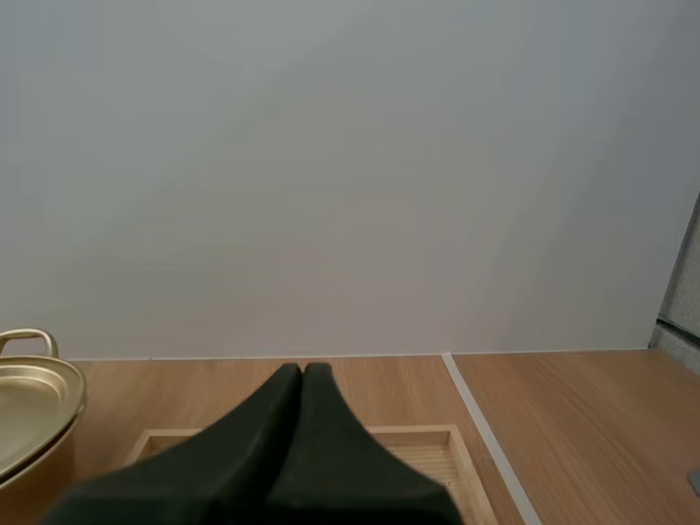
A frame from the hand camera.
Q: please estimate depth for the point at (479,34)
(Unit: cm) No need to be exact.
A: The camera is 38 cm from the point at (479,34).
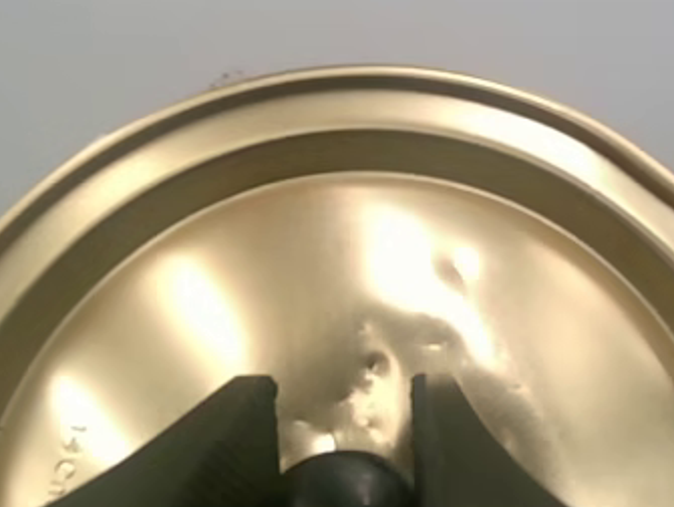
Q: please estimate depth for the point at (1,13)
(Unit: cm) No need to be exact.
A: The camera is 34 cm from the point at (1,13).
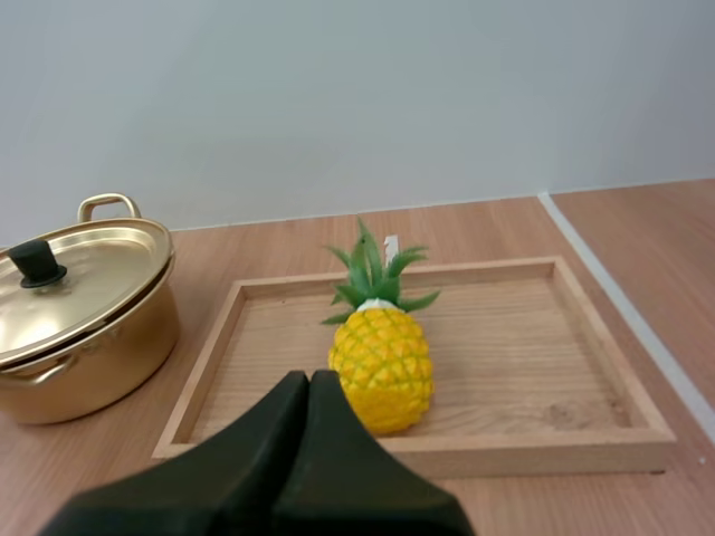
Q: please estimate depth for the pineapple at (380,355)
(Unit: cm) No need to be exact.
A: The camera is 21 cm from the pineapple at (380,355).
